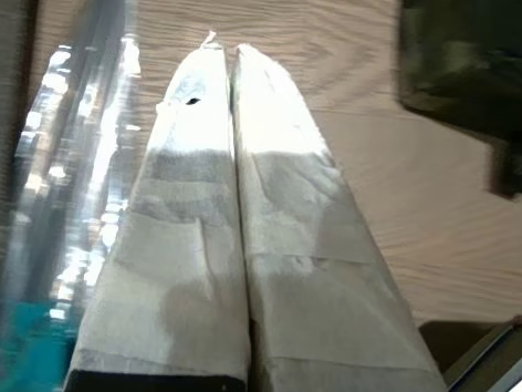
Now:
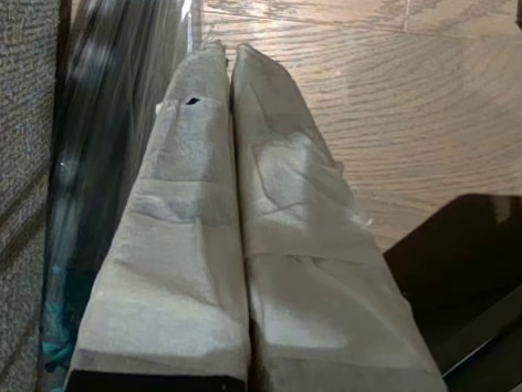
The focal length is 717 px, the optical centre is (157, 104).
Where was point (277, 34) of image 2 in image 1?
hidden
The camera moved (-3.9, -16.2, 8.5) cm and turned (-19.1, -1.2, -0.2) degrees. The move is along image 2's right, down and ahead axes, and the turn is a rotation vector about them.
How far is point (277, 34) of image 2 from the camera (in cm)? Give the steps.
Same point in image 1: hidden, so can't triangulate
Depth: about 56.8 cm
